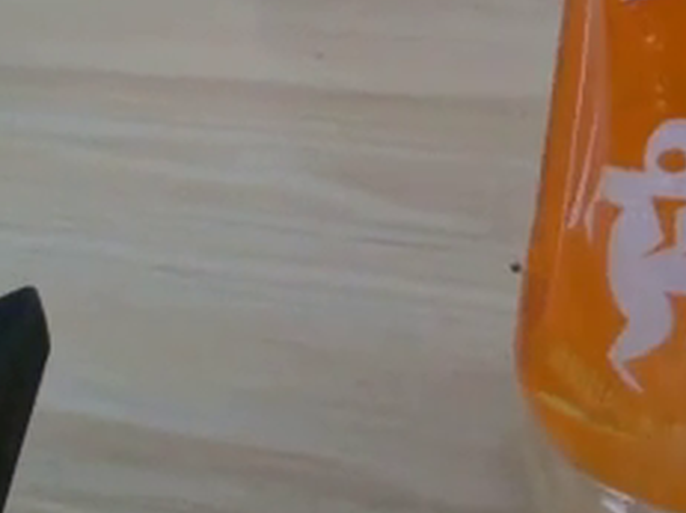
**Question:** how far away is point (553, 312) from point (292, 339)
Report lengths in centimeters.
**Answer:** around 8.1 cm

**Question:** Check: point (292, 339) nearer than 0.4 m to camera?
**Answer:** yes

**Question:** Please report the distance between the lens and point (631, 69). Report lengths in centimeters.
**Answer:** around 12.1 cm

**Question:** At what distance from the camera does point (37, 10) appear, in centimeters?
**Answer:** around 38.0 cm

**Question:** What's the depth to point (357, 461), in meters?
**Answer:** around 0.186 m

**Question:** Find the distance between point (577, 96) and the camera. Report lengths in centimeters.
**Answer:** around 13.1 cm

